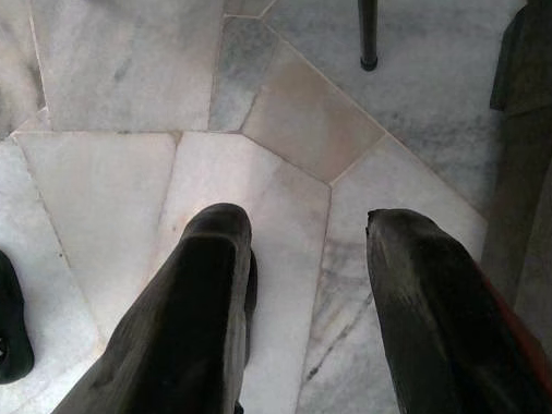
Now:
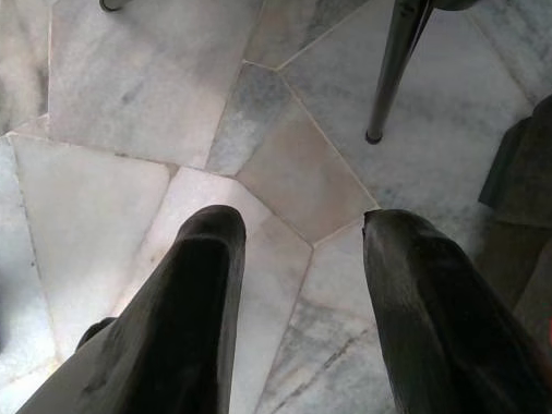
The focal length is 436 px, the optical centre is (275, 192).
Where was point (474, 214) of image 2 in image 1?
[487, 121]
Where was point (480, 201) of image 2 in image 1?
[491, 107]
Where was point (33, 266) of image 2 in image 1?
[61, 256]
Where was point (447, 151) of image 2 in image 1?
[448, 64]
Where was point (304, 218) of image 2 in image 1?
[316, 159]
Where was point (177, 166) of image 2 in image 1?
[180, 132]
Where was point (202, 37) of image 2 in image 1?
[179, 1]
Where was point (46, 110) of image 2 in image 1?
[44, 103]
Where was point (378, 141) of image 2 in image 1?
[374, 67]
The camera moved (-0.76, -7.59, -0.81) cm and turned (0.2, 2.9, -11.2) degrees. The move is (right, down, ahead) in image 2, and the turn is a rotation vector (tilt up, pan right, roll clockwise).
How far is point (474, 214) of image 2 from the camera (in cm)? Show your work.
Same point in image 1: (487, 121)
Lens distortion: small
With the camera's turn undone = (487, 121) rotated by (-0.2, -2.9, 11.2) degrees = (470, 164)
Parallax in y = 164 - 214 = -50 px
Pixels from centre = 164 - 192 = -28 px
Depth = (focal length * move down - pixels from centre * move ahead) / parallax = (436 * (-7.59) - (-28) * (-0.81)) / (-50) = (-3309.24 - 22.68) / (-50) = -3331.92 / (-50) = 66.6 cm
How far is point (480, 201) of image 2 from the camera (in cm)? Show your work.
Same point in image 1: (491, 107)
Lens distortion: small
With the camera's turn undone = (491, 107) rotated by (-0.2, -2.9, 11.2) degrees = (476, 151)
Parallax in y = 151 - 201 = -50 px
Pixels from centre = 151 - 192 = -41 px
Depth = (focal length * move down - pixels from centre * move ahead) / parallax = (436 * (-7.59) - (-41) * (-0.81)) / (-50) = (-3309.24 - 33.21) / (-50) = -3342.45 / (-50) = 66.8 cm
